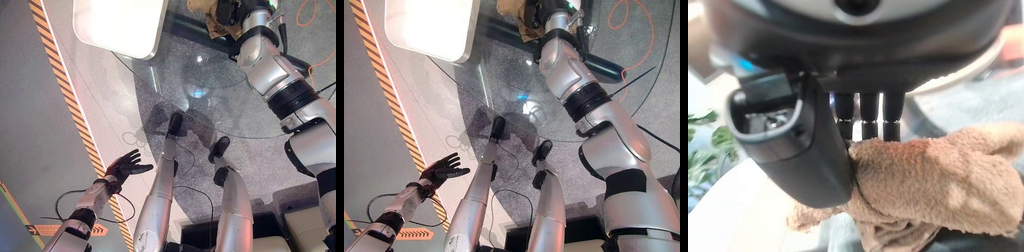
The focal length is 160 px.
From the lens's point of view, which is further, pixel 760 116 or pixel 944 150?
pixel 944 150

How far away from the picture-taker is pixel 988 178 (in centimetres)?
6.9

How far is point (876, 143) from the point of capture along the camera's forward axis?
0.273ft

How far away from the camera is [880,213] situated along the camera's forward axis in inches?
3.35

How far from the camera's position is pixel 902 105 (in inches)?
4.67

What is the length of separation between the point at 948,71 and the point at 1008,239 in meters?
0.151

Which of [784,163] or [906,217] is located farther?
[906,217]

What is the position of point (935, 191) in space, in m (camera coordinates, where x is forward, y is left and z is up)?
(0.076, -0.038, -0.029)

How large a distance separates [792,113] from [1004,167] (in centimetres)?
9.2

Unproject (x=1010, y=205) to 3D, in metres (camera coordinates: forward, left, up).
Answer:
(0.068, -0.067, -0.032)

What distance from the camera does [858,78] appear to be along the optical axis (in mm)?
62

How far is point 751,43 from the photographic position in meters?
0.046

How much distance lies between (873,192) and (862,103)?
0.234 ft

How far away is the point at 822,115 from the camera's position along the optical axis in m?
0.064

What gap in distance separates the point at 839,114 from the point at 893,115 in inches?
1.74

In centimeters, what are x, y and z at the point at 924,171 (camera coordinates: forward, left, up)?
(7.7, -3.3, -1.9)

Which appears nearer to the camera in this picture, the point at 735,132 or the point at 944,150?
the point at 735,132

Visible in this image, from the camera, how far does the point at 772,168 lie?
6.3cm

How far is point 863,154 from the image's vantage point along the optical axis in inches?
3.26

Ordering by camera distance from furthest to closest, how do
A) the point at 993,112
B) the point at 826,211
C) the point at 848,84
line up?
the point at 993,112 > the point at 826,211 > the point at 848,84

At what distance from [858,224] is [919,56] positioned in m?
0.103

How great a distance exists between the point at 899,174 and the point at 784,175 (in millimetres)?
52

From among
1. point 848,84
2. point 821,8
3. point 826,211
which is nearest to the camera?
point 821,8
